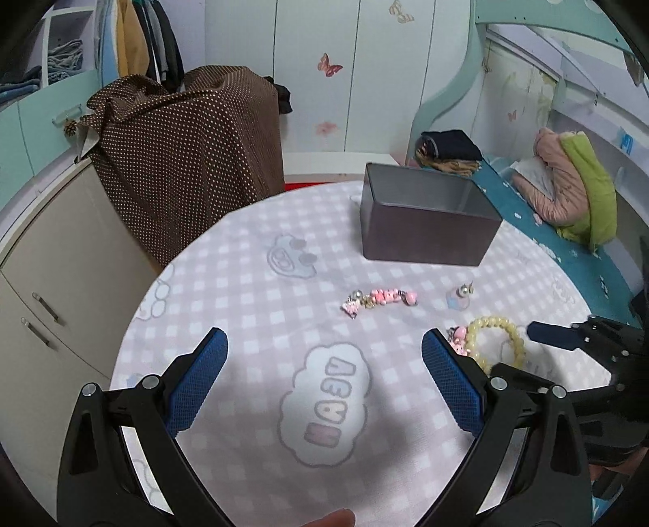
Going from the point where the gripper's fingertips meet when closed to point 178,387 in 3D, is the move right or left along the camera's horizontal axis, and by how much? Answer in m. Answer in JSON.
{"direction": "left", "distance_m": 0.048}

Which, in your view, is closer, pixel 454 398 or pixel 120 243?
pixel 454 398

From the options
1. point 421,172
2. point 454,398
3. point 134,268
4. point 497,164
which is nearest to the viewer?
point 454,398

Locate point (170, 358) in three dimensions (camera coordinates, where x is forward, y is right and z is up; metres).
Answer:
(0.164, -0.126, -0.080)

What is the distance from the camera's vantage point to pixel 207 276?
0.230m

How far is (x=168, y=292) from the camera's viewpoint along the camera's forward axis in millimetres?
212

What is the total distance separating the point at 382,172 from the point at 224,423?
29.3 cm

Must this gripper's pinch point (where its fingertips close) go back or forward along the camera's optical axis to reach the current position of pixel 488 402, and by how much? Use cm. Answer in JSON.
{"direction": "back", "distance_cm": 7.2}

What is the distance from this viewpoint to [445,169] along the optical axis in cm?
107.9

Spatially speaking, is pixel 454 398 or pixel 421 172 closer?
pixel 454 398

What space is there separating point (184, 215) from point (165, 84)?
2.261 ft

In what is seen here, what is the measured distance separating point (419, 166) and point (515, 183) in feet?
1.963

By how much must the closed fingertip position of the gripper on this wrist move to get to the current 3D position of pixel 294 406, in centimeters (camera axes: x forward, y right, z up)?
(1.9, -2.1, -6.5)

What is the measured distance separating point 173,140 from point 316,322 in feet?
1.891

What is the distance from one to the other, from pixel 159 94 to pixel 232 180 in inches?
23.85

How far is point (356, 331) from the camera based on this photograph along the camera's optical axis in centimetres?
19.5

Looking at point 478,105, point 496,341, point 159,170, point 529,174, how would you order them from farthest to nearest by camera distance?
1. point 478,105
2. point 529,174
3. point 159,170
4. point 496,341

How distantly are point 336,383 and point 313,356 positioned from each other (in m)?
0.028

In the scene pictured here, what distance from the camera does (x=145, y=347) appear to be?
6.58 inches

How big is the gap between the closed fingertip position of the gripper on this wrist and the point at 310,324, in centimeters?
7.2

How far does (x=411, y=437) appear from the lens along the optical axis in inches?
5.21

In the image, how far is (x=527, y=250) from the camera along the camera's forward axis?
0.280 m

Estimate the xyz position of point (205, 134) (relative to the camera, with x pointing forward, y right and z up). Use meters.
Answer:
(0.472, -0.276, 0.291)

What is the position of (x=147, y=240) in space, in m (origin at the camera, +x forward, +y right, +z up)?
(0.702, -0.612, 0.071)

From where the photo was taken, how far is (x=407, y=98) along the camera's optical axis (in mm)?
1084

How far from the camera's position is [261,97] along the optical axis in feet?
2.116

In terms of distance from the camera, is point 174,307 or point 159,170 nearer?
point 174,307
